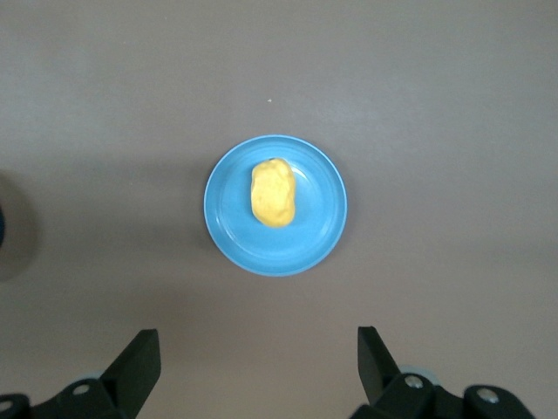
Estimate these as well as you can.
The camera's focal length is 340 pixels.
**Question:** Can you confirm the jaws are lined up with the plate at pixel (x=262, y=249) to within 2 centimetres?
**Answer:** no

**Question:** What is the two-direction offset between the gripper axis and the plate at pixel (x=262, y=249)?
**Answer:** 1.3 centimetres left / 3.4 centimetres down

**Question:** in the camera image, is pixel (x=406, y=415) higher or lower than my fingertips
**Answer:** lower

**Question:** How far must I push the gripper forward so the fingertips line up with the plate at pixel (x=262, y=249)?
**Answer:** roughly 32.7 centimetres

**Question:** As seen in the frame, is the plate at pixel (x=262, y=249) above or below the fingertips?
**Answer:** above

